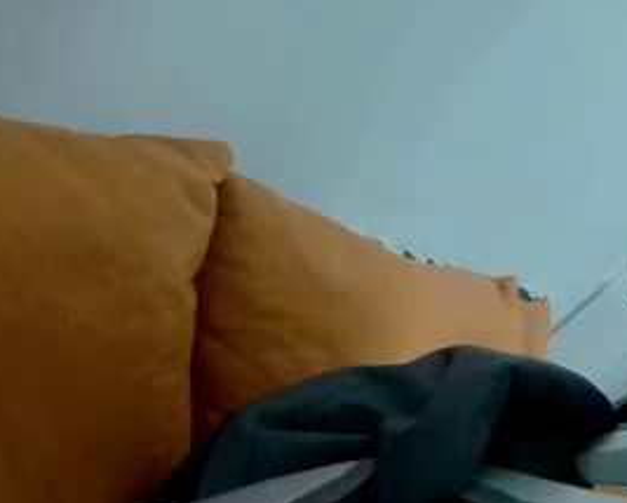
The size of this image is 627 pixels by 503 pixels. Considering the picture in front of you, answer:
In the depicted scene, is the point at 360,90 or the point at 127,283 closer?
the point at 127,283

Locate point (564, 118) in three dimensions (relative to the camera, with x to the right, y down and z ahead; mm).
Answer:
(382, -223, 456)

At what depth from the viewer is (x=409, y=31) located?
31.9cm

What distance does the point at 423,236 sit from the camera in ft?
1.778

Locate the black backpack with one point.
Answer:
(348, 426)

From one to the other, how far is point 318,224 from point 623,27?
540 mm

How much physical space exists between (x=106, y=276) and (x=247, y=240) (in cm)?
11.1

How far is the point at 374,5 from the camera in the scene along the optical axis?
29.3 centimetres

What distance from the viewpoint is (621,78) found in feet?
1.395

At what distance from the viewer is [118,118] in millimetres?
290

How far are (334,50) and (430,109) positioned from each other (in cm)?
14.1

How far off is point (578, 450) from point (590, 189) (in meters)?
0.728

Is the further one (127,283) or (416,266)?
(416,266)

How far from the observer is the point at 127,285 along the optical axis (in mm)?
205

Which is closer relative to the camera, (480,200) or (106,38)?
(106,38)

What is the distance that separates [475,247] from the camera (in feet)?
2.031

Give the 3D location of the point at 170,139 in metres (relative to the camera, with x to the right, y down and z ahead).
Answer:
(-0.099, -0.076, 0.243)

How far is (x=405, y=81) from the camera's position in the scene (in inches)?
14.03
